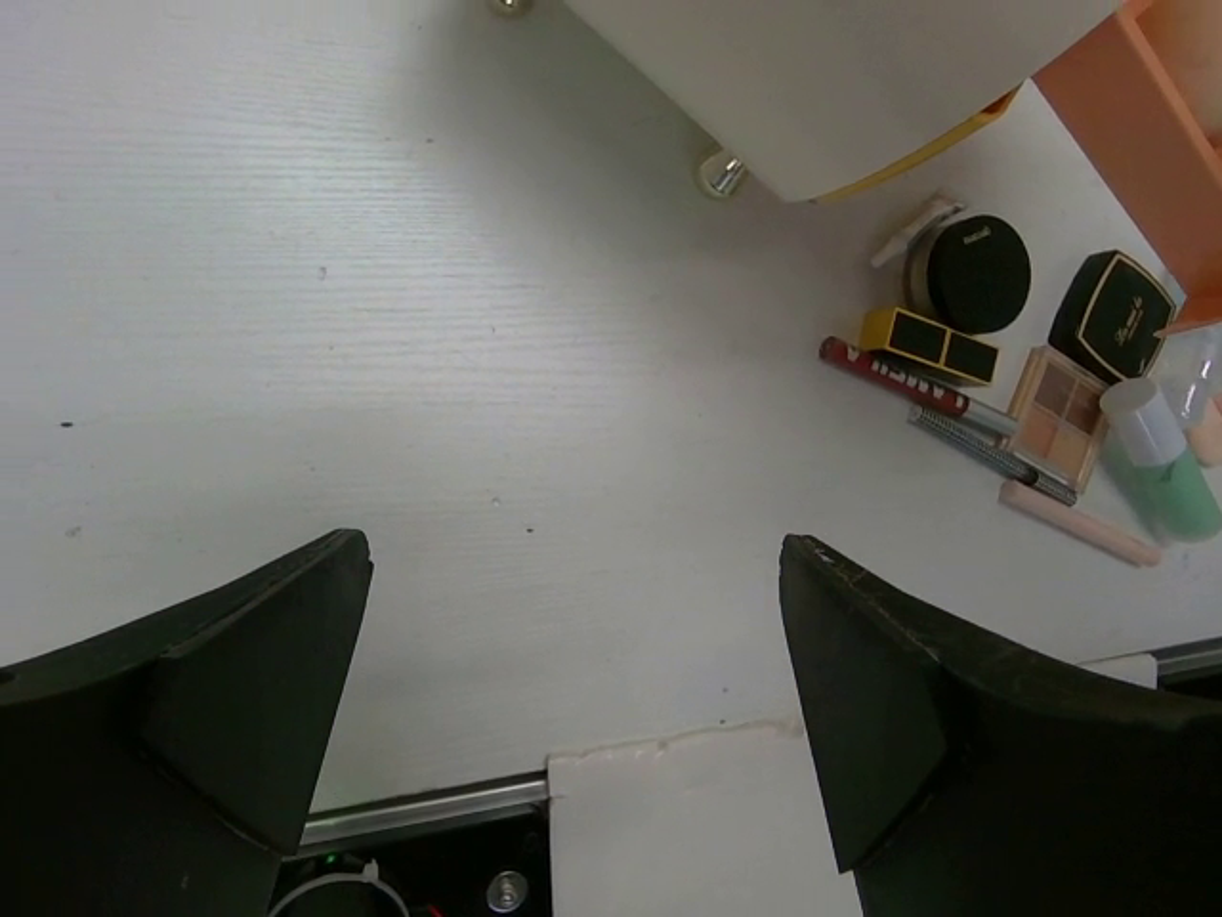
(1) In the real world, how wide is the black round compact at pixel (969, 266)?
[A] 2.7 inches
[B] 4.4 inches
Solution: [A]
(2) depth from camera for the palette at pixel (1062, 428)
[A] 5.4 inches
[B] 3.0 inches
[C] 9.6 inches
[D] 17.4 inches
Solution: [D]
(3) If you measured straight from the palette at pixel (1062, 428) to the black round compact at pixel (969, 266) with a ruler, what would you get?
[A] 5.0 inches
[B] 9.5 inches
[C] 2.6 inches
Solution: [A]
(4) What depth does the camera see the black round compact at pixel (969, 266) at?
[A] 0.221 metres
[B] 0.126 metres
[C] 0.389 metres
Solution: [C]
